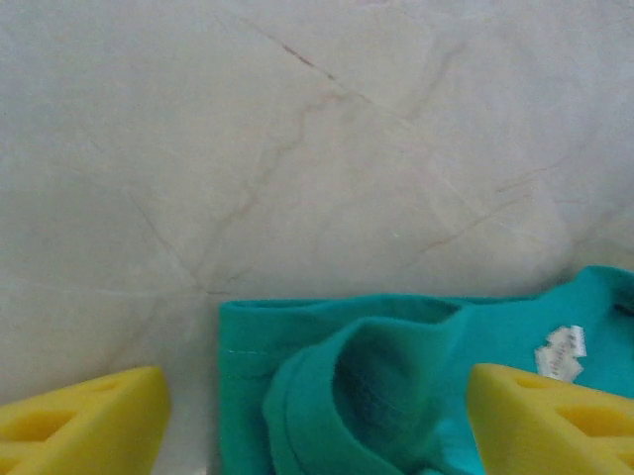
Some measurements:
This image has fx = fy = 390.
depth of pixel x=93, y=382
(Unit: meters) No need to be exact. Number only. 0.08
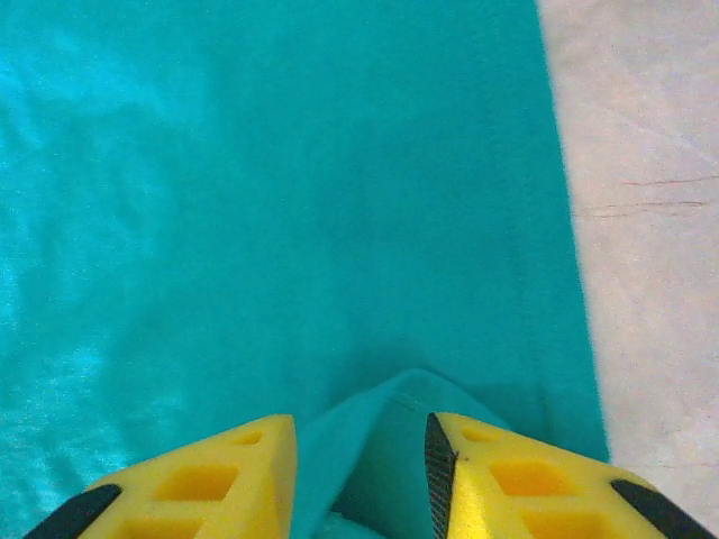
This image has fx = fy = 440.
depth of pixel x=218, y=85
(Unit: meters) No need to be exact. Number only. 0.14
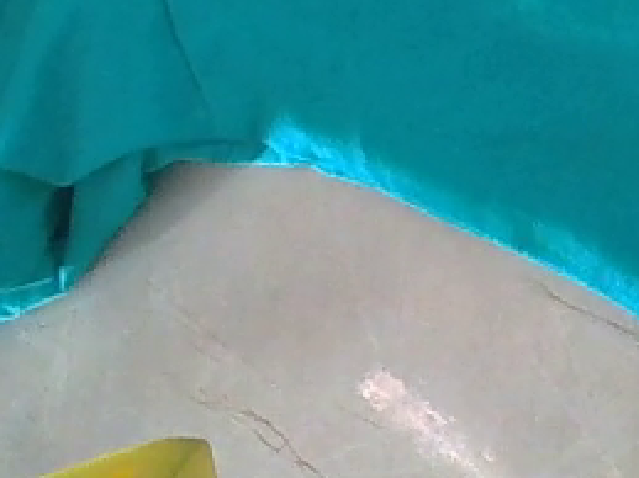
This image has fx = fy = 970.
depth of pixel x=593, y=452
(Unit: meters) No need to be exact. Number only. 0.18
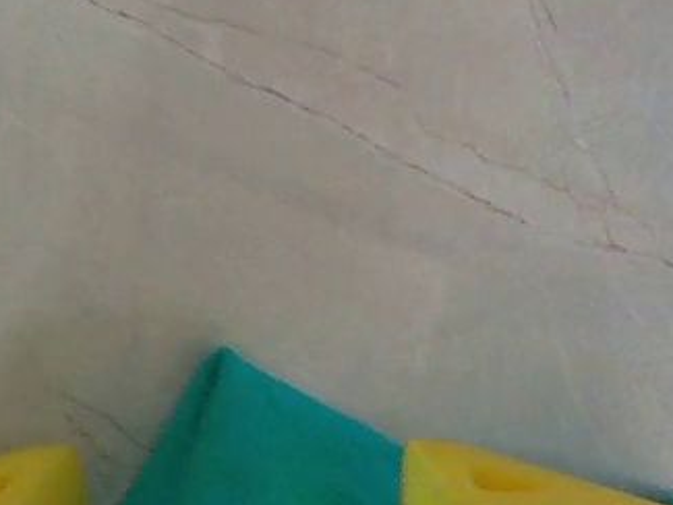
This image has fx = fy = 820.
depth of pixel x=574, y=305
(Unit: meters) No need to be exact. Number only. 0.14
